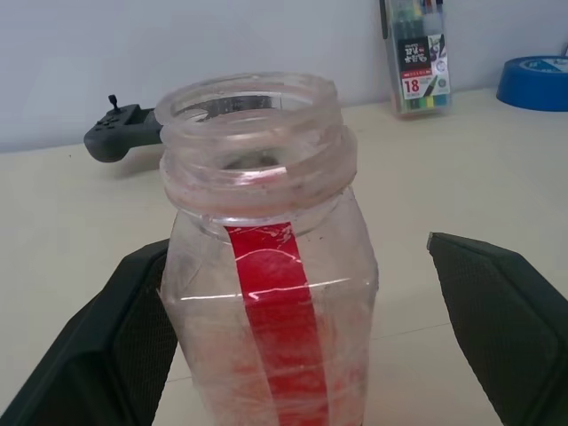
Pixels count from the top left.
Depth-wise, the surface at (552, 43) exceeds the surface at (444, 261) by 17 inches.
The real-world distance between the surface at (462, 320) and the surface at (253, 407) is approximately 2 inches.
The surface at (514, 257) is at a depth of 3 inches.
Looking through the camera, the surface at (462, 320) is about 3 inches away.
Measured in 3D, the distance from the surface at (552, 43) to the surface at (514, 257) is 24 inches.
